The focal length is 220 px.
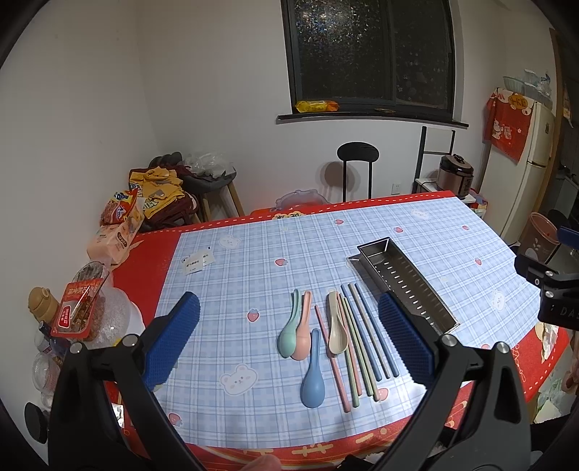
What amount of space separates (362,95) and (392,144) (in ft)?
1.317

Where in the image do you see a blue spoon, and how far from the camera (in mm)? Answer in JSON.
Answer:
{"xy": [313, 373], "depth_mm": 317}

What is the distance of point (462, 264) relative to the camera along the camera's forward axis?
463 millimetres

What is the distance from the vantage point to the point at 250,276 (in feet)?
1.689

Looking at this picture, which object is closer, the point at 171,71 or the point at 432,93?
the point at 171,71

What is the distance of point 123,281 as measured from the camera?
20.14 inches

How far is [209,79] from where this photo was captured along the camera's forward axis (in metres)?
0.976

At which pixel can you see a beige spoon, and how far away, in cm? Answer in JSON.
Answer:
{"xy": [337, 330], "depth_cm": 38.7}

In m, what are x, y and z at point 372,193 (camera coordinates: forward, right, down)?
(1.592, 0.630, -0.294)

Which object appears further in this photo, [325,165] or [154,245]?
[325,165]

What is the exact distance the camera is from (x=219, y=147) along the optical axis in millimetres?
1222

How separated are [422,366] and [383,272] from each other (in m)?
0.459

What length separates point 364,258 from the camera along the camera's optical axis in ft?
1.653

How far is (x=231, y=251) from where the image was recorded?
1.934 feet

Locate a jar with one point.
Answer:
[45,371]

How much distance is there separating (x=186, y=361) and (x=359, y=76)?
1.642 metres

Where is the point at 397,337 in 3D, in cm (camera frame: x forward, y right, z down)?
(8.6, 5.0, 4.8)

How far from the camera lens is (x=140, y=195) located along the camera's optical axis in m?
0.807

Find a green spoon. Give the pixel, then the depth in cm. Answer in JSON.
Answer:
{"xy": [290, 328], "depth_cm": 39.1}

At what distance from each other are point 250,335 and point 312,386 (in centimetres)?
15.6

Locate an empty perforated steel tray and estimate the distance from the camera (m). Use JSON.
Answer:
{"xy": [405, 283], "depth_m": 0.452}
